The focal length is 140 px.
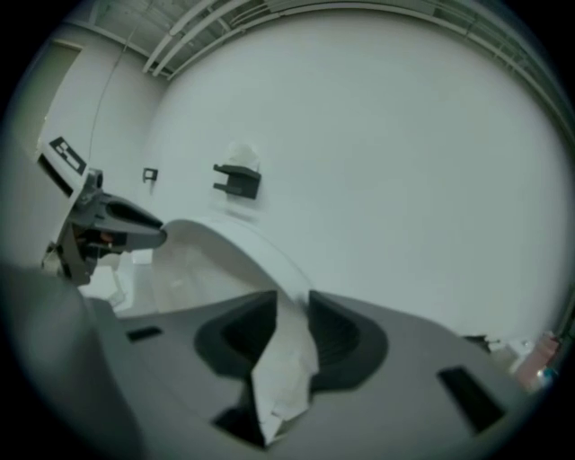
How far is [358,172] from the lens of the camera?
0.369 meters

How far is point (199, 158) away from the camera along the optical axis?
0.615m

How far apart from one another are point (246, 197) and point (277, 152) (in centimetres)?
20.5

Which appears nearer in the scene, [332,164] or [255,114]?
[332,164]

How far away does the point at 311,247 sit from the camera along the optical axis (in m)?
0.432

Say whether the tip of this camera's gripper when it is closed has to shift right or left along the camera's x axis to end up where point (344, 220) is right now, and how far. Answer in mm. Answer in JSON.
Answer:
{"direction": "right", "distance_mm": 170}

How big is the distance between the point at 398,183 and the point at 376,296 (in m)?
0.360

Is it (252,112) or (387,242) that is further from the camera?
(252,112)

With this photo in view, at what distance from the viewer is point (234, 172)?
0.438 metres

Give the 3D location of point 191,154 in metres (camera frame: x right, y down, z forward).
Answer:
(-0.589, -0.427, 0.641)

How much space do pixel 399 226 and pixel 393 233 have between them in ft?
0.082

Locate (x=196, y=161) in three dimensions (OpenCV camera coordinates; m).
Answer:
(-0.530, -0.362, 0.623)

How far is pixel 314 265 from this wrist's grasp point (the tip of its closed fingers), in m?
0.344

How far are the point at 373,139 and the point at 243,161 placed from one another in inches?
17.44

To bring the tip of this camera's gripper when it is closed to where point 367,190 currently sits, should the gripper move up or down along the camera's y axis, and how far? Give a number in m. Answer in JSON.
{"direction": "up", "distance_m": 0.157}

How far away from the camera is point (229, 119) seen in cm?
53.3

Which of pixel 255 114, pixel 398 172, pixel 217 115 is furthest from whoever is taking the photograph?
pixel 217 115

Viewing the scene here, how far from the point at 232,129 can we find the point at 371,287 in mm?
851

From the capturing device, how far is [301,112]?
16.34 inches

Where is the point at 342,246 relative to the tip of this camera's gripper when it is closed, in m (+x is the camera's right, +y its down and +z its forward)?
(0.167, 0.011, 0.291)

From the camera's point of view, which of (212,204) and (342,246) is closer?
(342,246)

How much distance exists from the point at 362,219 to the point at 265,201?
0.331m

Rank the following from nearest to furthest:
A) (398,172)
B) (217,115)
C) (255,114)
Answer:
(398,172) → (255,114) → (217,115)

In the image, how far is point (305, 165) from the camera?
1.392 ft

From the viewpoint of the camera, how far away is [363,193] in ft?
1.210

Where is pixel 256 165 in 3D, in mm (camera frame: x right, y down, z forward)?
(-131, -229, 481)

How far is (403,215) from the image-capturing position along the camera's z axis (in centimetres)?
33.0
